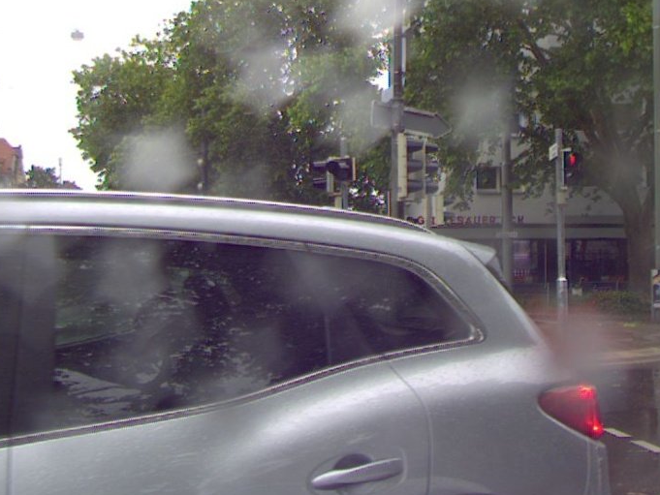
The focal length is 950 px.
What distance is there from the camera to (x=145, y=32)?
7193cm

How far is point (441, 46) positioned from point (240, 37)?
2667 cm

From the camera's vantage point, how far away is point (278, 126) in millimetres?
55173

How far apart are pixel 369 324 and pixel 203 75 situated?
56544 mm

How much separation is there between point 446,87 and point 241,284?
2853 cm

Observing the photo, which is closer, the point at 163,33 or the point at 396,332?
the point at 396,332

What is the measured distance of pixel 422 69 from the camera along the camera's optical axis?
32.1m

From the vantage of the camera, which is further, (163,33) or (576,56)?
(163,33)

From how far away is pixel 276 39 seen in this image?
2178 inches

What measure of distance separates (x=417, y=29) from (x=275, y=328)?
31203mm

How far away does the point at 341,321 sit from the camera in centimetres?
237

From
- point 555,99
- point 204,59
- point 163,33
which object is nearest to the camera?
point 555,99

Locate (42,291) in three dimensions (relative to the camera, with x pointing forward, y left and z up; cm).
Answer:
(197, 60, -9)

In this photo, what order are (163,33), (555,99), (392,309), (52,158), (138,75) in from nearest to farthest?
(52,158) < (392,309) < (555,99) < (163,33) < (138,75)

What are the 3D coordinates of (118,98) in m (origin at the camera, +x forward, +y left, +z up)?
(70.83, 15.83, 10.70)

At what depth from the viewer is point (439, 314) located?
8.55 feet

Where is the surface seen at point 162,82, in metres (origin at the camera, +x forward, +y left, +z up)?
(64.66, 11.45, 10.82)

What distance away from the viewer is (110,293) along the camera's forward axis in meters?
2.08

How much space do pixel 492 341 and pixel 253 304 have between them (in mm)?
698

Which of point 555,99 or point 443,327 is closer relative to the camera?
point 443,327

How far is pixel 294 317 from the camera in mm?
2394

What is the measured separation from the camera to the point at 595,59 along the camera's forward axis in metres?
28.9

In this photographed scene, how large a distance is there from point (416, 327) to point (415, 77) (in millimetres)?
30935
